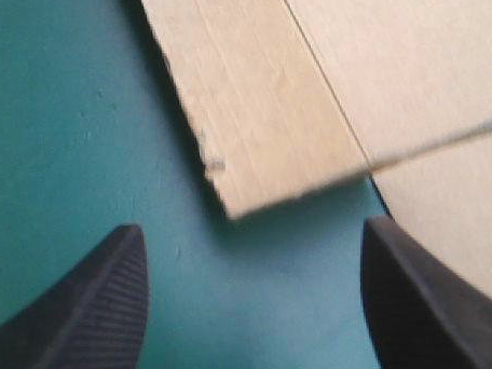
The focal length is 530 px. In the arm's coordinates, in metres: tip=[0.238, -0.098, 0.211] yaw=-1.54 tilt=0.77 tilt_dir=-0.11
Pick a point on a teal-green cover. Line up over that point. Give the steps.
Teal-green cover: pixel (15, 103)
Spot straight below the gripper: (212, 303)
Gap right in the picture ~ -0.101 m
Gap up in the picture ~ 0.100 m
Picture right, in the arm's axes = (cos(yaw), sin(yaw)) = (cos(-1.54), sin(-1.54)) = (0.031, -1.000)
Picture up, in the arm's axes = (-sin(yaw), cos(yaw)) = (1.000, 0.031)
Move = gap right * picture right + gap up * picture up = -0.101 * (0.031, -1.000) + 0.100 * (1.000, 0.031) = (0.097, 0.104) m
Target = tip + move = (0.238, -0.098) + (0.097, 0.104) = (0.335, 0.006) m
Distance to move = sqrt(0.097**2 + 0.104**2) = 0.142 m
Lined up before the move (within 0.02 m)? 0.142 >= 0.02, so no
